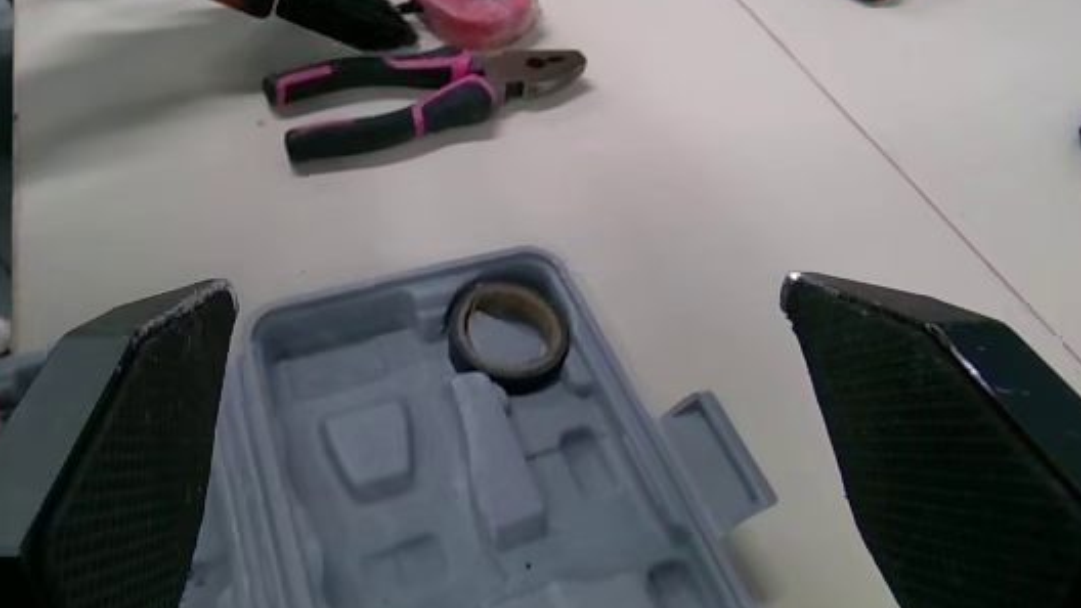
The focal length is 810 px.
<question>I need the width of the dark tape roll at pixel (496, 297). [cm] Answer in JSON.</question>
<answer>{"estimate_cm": 4.4}</answer>
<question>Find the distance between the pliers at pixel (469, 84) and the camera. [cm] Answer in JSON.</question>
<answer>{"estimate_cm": 37.4}</answer>
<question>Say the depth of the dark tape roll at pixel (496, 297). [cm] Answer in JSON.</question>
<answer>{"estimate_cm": 30.1}</answer>
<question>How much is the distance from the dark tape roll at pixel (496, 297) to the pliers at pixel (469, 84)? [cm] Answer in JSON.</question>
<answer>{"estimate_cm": 11.9}</answer>
